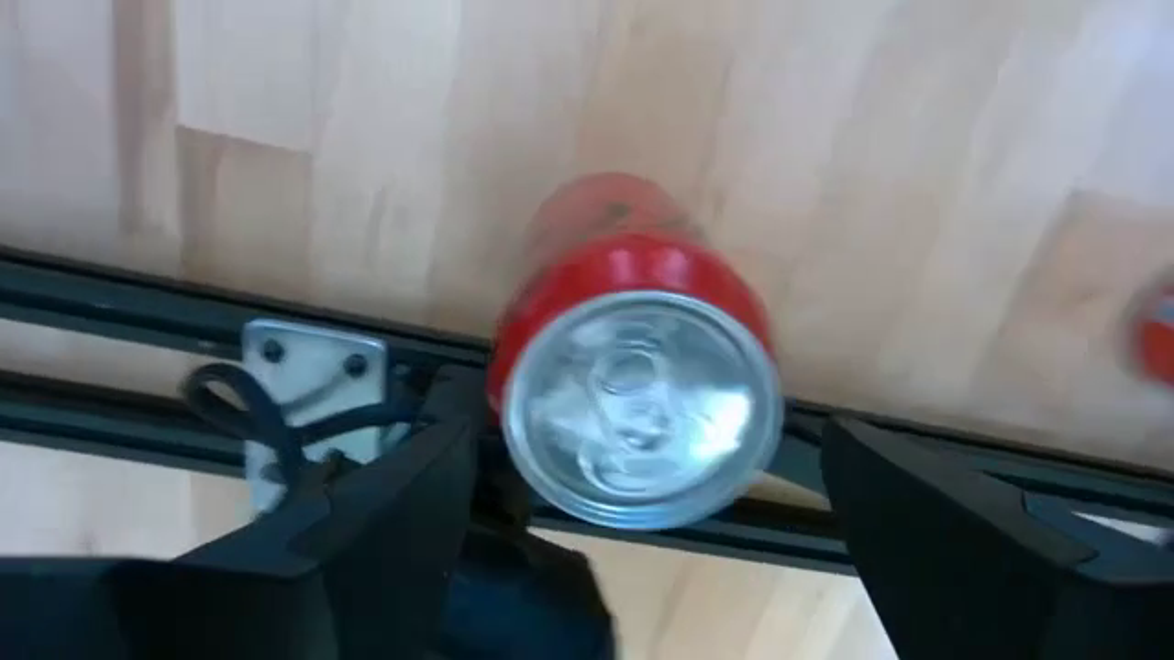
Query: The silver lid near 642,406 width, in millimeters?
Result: Somewhere near 58 mm.
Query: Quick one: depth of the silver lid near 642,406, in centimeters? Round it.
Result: Estimated at 12 cm.
